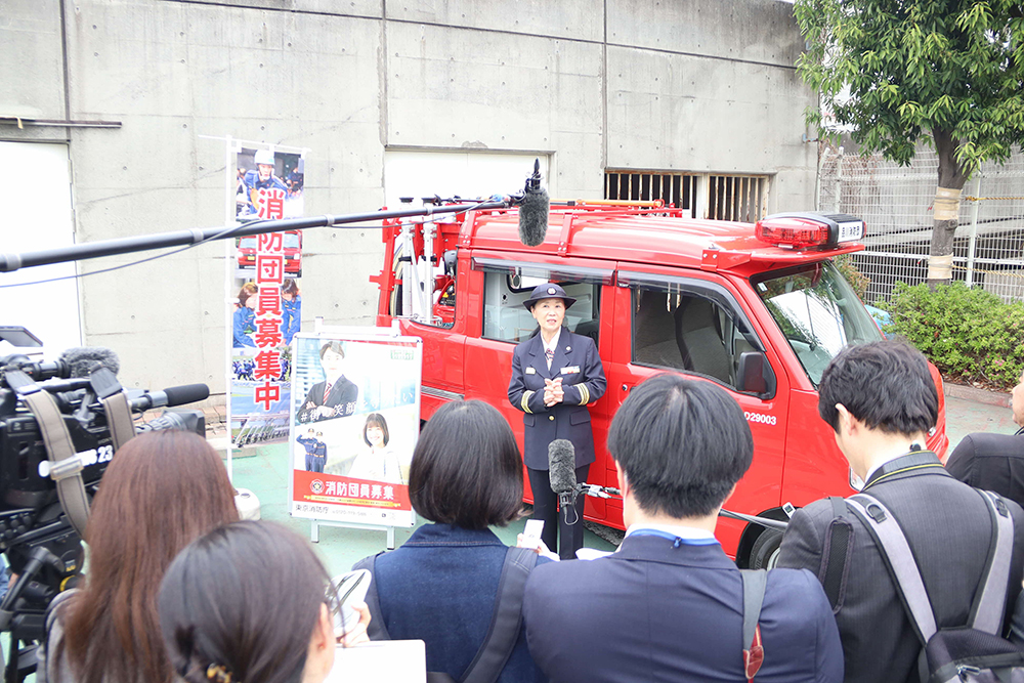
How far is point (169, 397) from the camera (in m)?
2.637
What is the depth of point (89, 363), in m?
2.732
